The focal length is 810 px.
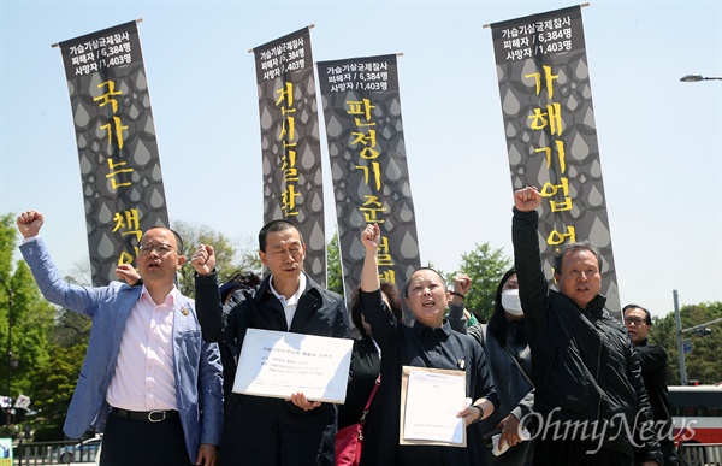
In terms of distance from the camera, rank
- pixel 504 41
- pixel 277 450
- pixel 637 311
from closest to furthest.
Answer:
pixel 277 450, pixel 637 311, pixel 504 41

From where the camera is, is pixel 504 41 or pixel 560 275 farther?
pixel 504 41

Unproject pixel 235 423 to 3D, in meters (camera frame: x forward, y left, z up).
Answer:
(4.19, 0.65, -0.98)

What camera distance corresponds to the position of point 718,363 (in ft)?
164

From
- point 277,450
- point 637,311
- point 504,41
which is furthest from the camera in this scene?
point 504,41

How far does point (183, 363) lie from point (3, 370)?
1391 inches

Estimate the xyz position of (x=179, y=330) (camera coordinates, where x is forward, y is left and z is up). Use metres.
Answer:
(4.56, 1.02, -0.55)

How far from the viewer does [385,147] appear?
13.3 metres

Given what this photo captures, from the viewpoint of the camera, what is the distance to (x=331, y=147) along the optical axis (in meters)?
13.4

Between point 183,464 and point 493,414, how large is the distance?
79.0 inches

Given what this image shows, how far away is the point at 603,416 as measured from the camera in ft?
13.5

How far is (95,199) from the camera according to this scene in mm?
12289

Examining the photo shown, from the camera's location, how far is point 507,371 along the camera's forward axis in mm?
5137

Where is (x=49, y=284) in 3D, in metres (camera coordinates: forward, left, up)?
(4.45, 1.71, -0.28)

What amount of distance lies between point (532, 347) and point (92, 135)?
9.68m

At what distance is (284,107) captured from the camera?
1332 cm

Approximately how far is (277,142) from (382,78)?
201 cm

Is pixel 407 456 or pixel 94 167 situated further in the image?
pixel 94 167

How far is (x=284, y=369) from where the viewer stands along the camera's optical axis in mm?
4117

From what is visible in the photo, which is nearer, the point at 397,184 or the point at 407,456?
the point at 407,456

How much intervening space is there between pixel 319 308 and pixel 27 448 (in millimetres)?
10343

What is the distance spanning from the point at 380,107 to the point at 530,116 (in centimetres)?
266

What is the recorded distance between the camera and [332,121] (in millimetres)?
13328
